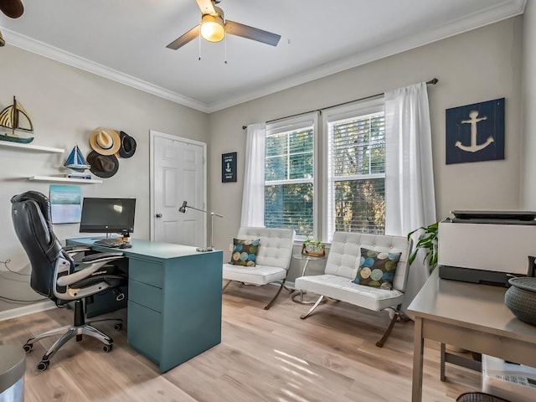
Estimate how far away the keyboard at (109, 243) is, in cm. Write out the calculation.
Endpoints: (93, 242), (129, 244)
Real size: about 32.9 cm
Size in pixels = sqrt((129 - 93)^2 + (244 - 242)^2) = 36 px
Focal length: about 280 px
Depth = focal length * real size / size in pixels = 280 * 32.9 / 36 = 255.9 cm
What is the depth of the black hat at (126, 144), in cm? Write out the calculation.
Endpoints: (124, 131), (124, 158)
Real size: about 34.1 cm
Size in pixels = 158 - 131 = 27 px
Depth = focal length * real size / size in pixels = 280 * 34.1 / 27 = 353.6 cm
